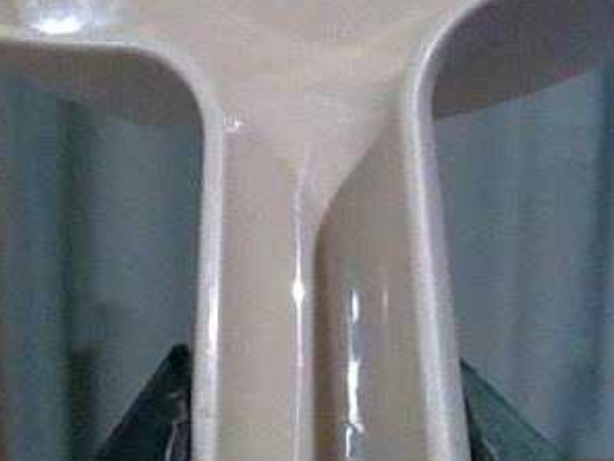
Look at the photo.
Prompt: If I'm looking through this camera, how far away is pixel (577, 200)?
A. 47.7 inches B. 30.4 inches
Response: B.

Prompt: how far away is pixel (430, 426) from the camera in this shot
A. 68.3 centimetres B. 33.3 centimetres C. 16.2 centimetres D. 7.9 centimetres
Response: D.

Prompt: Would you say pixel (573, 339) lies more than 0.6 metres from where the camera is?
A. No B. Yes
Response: B.

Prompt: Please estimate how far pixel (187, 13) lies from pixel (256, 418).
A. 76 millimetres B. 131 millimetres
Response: B.

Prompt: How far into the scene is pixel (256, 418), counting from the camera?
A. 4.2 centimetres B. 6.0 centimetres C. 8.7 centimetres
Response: C.

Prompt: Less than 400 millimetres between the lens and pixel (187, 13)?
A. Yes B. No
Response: A.

